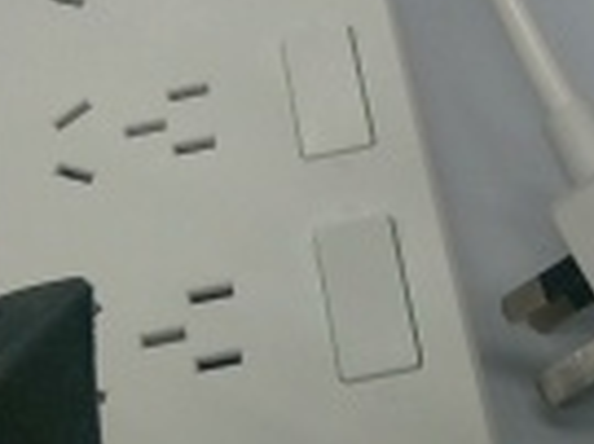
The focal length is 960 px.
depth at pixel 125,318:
170 mm
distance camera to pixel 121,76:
196 mm
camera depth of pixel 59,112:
194 mm
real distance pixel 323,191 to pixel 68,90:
58 mm
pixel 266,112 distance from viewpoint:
186 mm
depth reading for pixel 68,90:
197 mm
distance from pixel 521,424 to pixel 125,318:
74 mm
